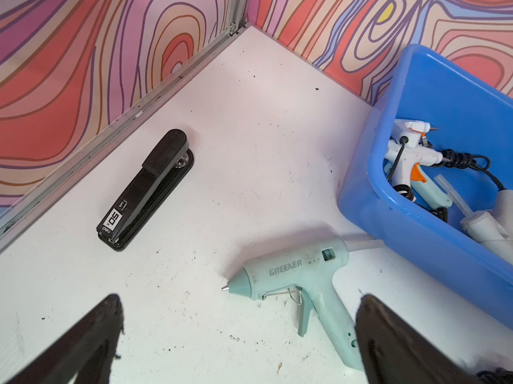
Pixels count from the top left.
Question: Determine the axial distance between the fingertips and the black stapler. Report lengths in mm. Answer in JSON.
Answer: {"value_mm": 180}

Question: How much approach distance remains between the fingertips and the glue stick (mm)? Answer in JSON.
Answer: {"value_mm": 218}

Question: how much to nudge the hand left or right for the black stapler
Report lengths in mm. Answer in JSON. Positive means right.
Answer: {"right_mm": -104}

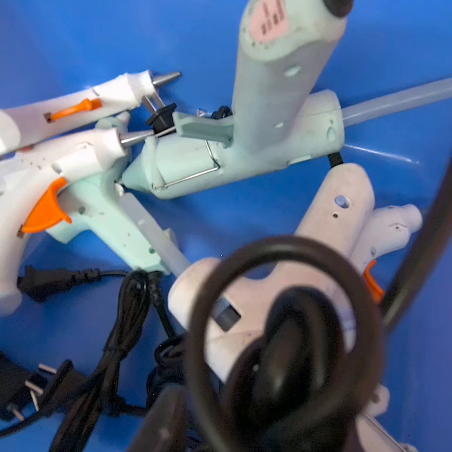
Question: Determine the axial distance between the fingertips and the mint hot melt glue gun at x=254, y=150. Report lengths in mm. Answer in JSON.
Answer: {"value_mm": 136}

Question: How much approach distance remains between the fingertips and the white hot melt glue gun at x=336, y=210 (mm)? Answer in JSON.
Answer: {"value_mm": 115}

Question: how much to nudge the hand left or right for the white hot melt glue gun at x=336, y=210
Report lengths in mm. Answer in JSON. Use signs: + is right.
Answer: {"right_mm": 51}

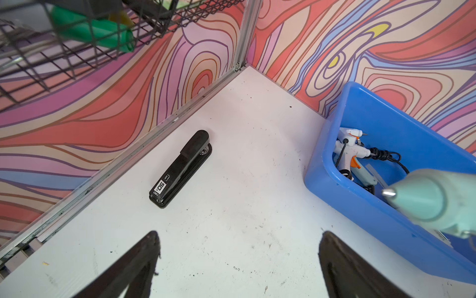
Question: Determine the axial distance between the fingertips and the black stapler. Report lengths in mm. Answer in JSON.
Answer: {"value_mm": 186}

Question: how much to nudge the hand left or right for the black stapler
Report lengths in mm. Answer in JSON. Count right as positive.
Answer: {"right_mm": -105}

